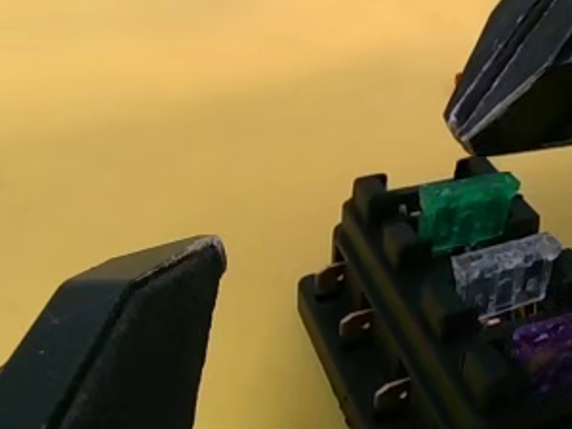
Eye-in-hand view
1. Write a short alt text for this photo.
Gripper near a black fuse box with colorful fuses
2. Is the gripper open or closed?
Open
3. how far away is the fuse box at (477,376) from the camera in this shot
I'd estimate 4.2 inches.
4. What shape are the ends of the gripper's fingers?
Tapered, with blunt tips
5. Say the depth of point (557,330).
4.1 inches from the camera.
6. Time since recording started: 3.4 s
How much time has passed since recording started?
3.4 seconds have passed since recording started.
